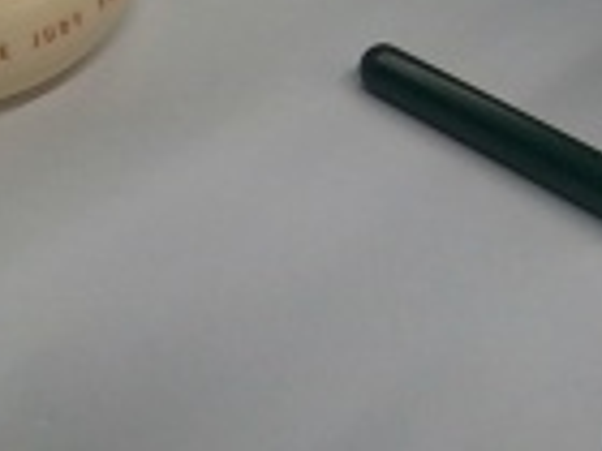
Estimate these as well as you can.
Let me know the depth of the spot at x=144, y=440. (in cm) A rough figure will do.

17

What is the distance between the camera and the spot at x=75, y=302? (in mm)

193

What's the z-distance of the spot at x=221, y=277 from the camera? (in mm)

203

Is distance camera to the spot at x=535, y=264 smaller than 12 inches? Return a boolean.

True

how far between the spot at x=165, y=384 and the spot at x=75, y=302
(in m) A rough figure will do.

0.03

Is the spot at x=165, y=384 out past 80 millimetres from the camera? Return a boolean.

True

